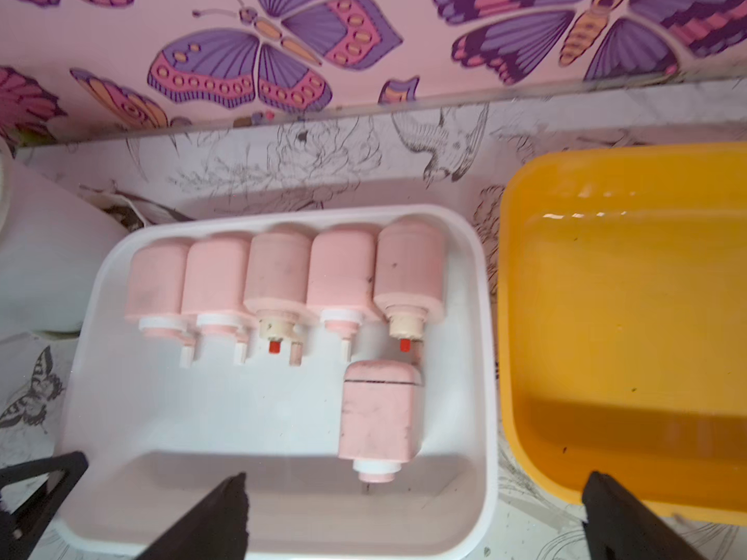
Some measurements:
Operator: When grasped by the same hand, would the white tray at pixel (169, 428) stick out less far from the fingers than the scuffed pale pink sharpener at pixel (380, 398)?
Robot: no
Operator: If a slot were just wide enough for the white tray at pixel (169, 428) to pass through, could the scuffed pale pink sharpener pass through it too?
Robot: yes
